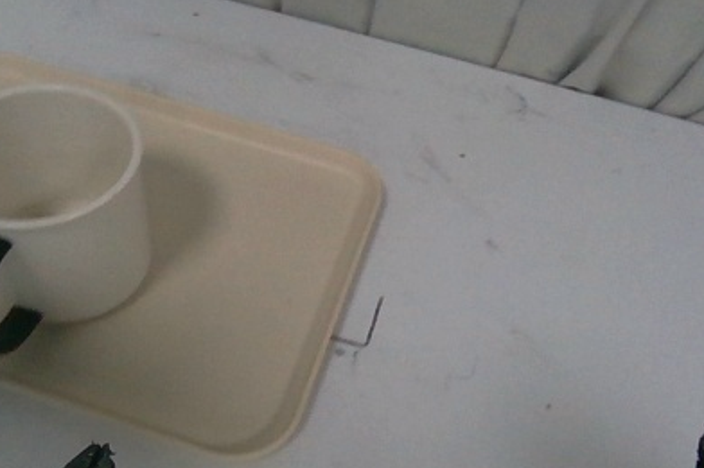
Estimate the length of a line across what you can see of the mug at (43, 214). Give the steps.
True size: about 11.3 cm
Edges: (21, 86), (63, 321)
Size in the image = sqrt((63 - 21)^2 + (321 - 86)^2) = 239 px
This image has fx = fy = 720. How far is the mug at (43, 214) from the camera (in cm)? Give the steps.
Depth = focal length * true size / size in the image = 720 * 11.3 / 239 = 34.0 cm
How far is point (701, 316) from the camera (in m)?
0.43
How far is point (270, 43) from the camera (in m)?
0.54
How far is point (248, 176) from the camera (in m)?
0.45
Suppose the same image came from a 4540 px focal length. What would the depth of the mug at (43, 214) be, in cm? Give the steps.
Depth = focal length * true size / size in the image = 4540 * 11.3 / 239 = 214.7 cm
